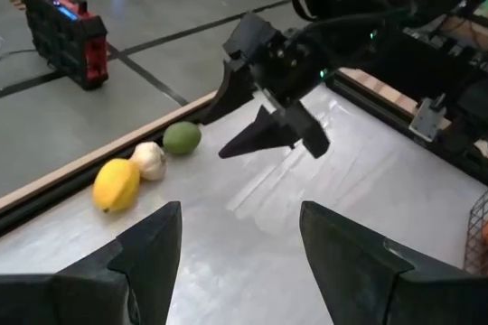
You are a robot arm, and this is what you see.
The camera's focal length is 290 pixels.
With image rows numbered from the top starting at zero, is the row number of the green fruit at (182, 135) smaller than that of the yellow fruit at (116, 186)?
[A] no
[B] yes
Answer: [B]
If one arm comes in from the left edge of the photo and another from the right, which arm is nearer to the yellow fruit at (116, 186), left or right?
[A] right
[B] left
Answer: [B]
